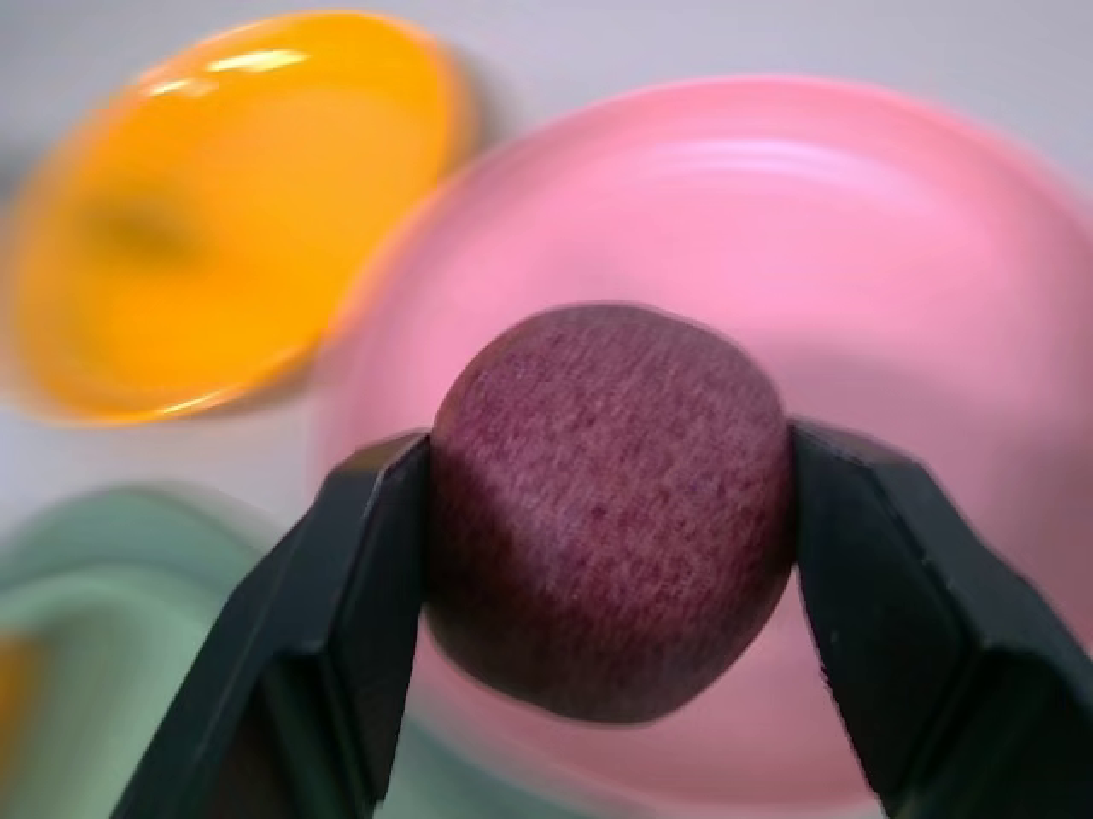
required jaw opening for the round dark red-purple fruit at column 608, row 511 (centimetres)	4.9
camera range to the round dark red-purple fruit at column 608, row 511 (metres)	0.082
